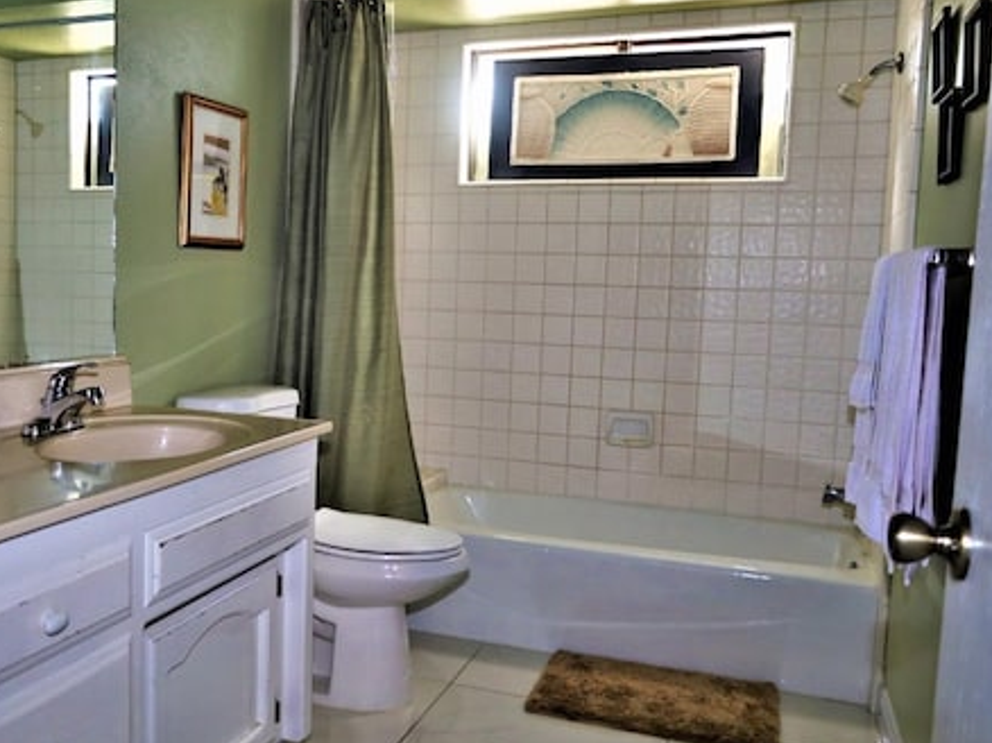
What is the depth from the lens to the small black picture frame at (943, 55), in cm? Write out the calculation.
Edge pixels: (947, 5), (940, 103)
True size across the line of sight ≈ 22.1 cm
Apparent size = √((947 - 940)² + (103 - 5)²) = 98 px
Focal length ≈ 1010 px
Depth = focal length · true size / apparent size = 1010 · 22.1 / 98 = 227.8 cm
